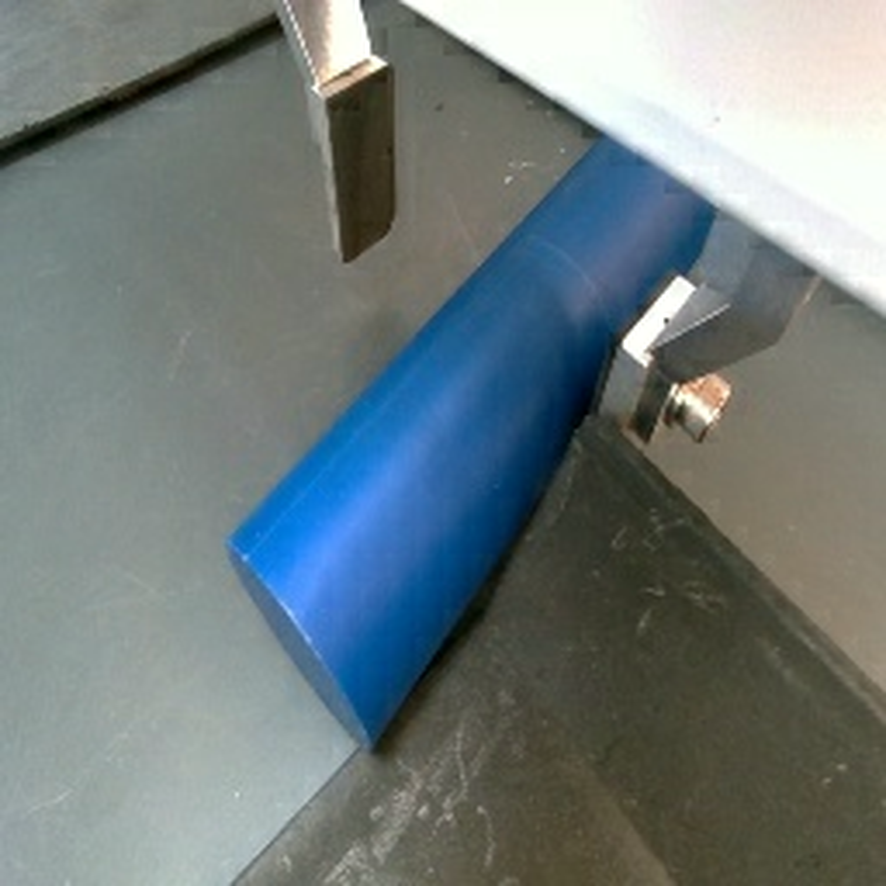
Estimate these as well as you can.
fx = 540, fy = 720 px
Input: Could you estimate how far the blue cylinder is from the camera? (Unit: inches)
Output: 3.6
